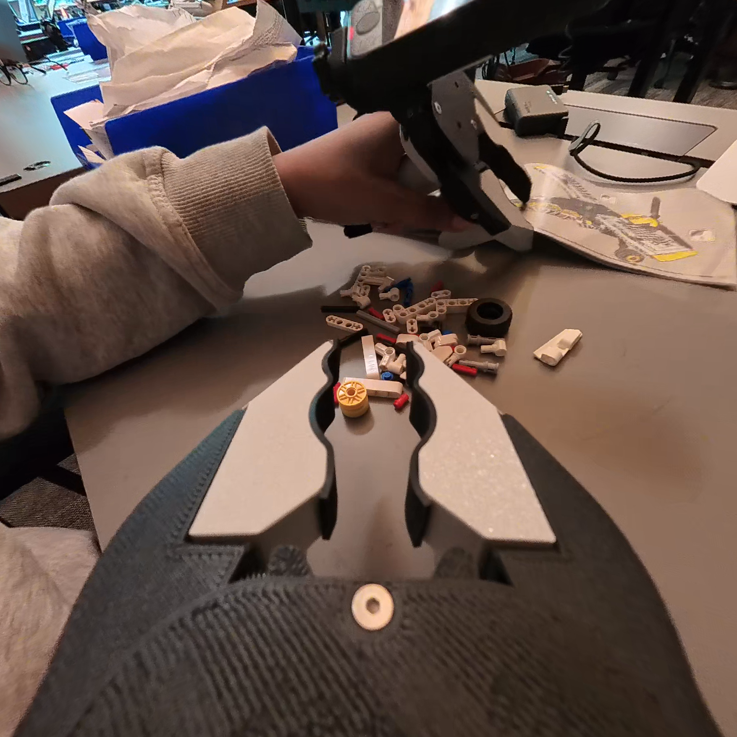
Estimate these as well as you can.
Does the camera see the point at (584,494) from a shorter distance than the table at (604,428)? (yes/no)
yes
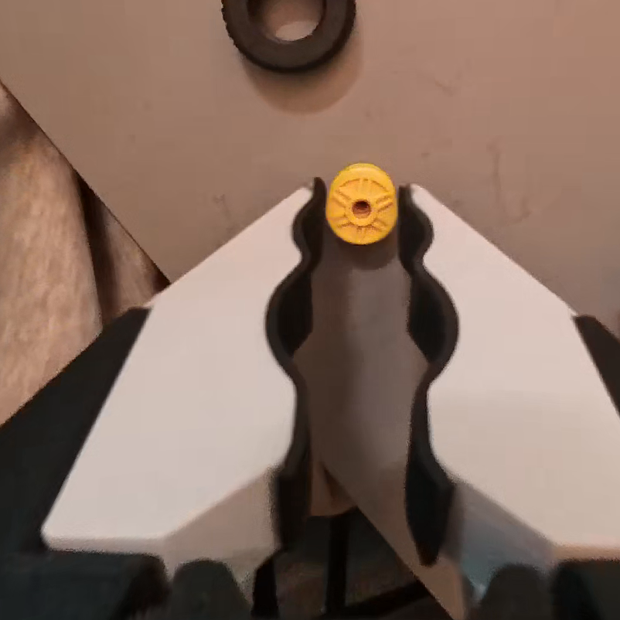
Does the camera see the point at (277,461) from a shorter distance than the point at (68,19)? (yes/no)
yes
